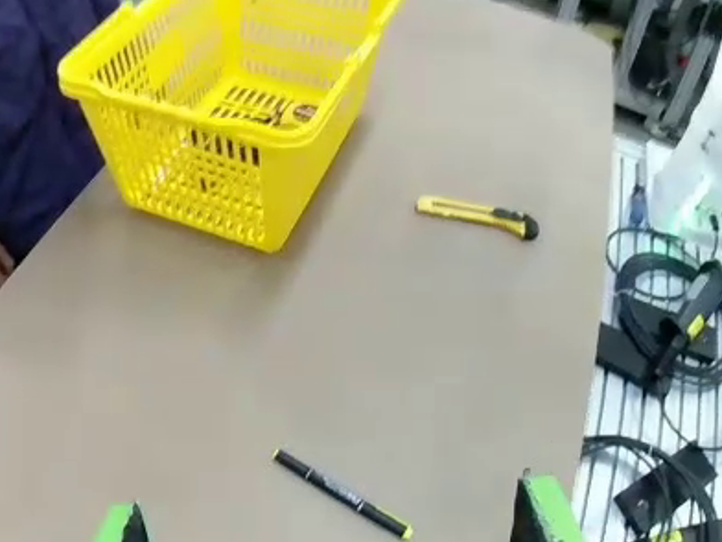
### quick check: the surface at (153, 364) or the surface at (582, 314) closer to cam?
surface at (153, 364)

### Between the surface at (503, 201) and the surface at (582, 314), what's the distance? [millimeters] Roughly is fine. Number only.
174

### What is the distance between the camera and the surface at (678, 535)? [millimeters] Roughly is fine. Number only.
676

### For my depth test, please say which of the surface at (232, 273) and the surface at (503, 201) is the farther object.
surface at (503, 201)

